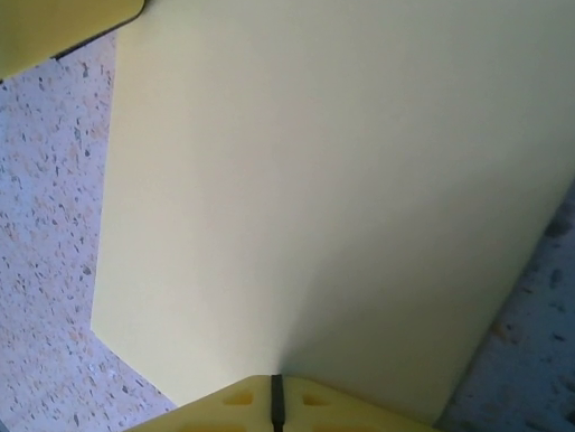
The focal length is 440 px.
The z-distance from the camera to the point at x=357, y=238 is 7.5 centimetres.
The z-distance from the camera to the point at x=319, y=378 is 8.6 centimetres.
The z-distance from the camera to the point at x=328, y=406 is 7.4 centimetres.
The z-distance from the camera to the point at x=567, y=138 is 5.5 centimetres.
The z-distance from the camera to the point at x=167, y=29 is 9.0 centimetres.
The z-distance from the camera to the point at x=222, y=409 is 7.2 centimetres.
